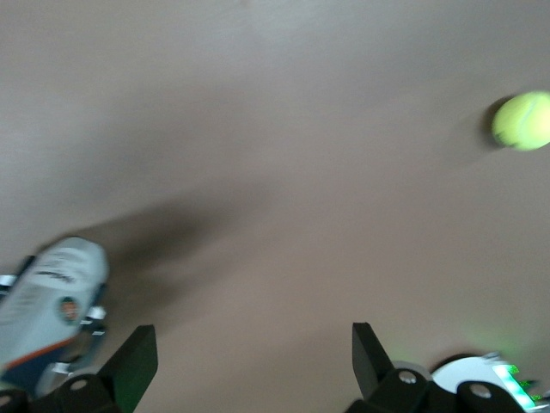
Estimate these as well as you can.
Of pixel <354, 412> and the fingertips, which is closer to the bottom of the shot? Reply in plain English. Pixel <354, 412> is nearer the bottom of the shot than the fingertips.
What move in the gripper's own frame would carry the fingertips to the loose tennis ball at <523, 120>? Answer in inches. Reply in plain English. In the gripper's frame, the offset from the fingertips to the loose tennis ball at <523, 120> is 11.8 inches right, 5.3 inches up and 9.2 inches forward.
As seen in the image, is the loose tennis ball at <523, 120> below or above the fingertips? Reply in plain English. In the image, the loose tennis ball at <523, 120> is above the fingertips.
